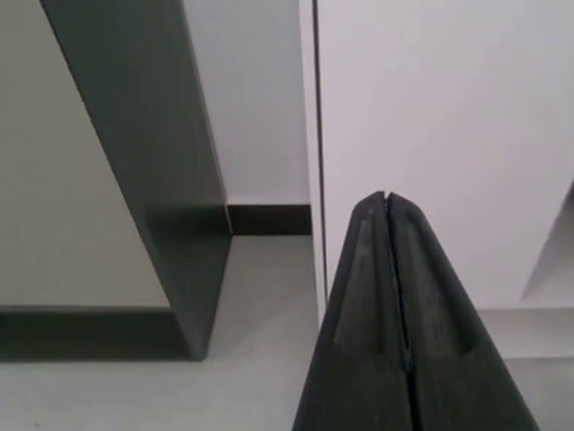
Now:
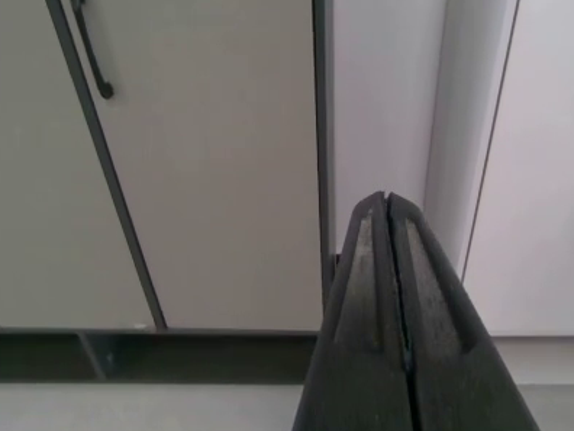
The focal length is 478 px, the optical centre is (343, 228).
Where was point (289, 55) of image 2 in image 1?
out of view
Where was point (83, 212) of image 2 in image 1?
out of view
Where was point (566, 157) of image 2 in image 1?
[424, 91]
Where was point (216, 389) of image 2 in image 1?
[69, 368]
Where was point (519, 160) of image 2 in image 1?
[360, 96]
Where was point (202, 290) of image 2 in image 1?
[0, 265]
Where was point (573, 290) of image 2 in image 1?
[465, 261]
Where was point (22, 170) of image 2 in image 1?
out of view
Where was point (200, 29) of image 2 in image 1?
out of view
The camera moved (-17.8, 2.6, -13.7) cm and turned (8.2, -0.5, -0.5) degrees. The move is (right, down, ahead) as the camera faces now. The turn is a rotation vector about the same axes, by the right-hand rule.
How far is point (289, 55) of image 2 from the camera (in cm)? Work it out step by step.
In image 1: out of view, so can't triangulate
Estimated depth ≈ 45.4 cm
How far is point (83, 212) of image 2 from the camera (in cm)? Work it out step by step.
In image 1: out of view, so can't triangulate
Estimated depth ≈ 57.0 cm
